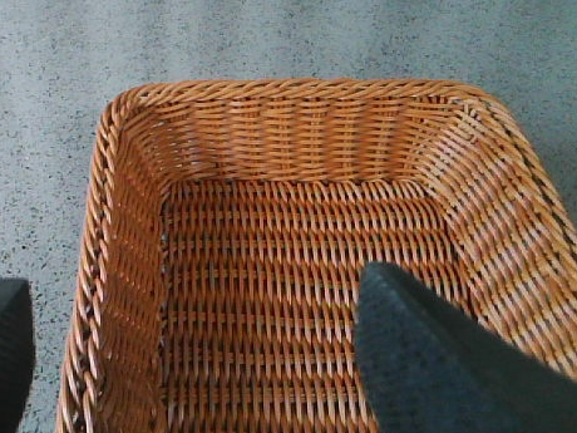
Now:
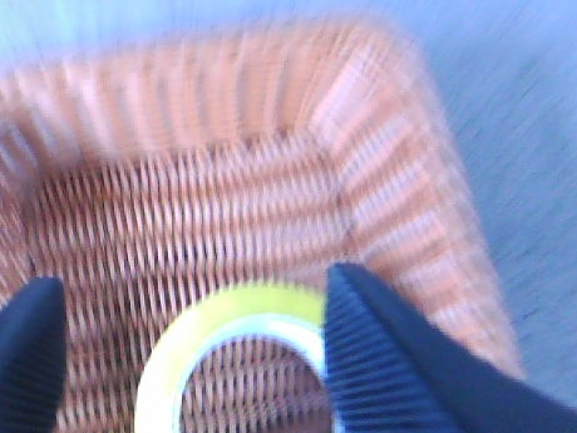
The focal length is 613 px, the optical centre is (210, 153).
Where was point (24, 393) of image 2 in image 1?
on the gripper
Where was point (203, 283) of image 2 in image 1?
[314, 282]
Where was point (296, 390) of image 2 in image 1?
hidden
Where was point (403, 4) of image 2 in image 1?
hidden
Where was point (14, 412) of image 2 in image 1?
on the gripper
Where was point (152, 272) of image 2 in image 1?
[268, 267]
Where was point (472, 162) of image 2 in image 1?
hidden
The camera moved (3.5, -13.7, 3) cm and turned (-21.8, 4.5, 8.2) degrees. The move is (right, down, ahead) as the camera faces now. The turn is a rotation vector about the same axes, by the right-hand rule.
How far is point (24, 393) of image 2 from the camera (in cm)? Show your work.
Same point in image 1: it moves with the camera, so can't triangulate
Depth ≈ 7.3 cm
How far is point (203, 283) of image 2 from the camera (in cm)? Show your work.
Same point in image 1: (314, 282)
Lens distortion: small
Without the rotation = (314, 282) rotated by (21.8, -4.5, -8.2) degrees = (265, 34)
Disparity in y = 34 - 283 = -249 px
Pixels from centre = 34 - 153 = -119 px
Depth = (focal length * move down - pixels from centre * move ahead) / disparity = (613 * (-13.7) - (-119) * 3) / (-249) = (-8398.1 - (-357)) / (-249) = -8041.1 / (-249) = 32.3 cm
